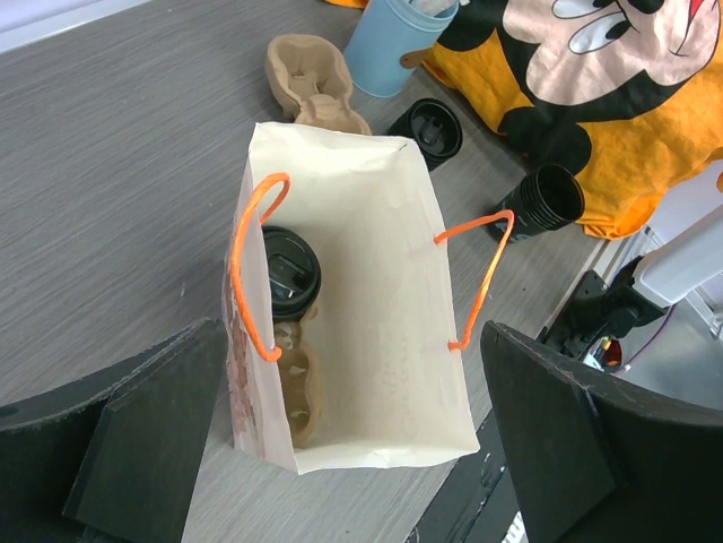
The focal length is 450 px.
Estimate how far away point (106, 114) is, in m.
0.508
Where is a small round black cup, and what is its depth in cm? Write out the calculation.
Location: (427, 123)
Edges: (406, 111), (455, 153)
Apparent size = √((455 − 406)² + (153 − 111)²) = 65 px
Actual size ≈ 8.9 cm
Depth = focal length × actual size / apparent size = 450 × 8.9 / 65 = 61.6 cm
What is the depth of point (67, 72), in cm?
50.5
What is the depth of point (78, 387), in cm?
8.7
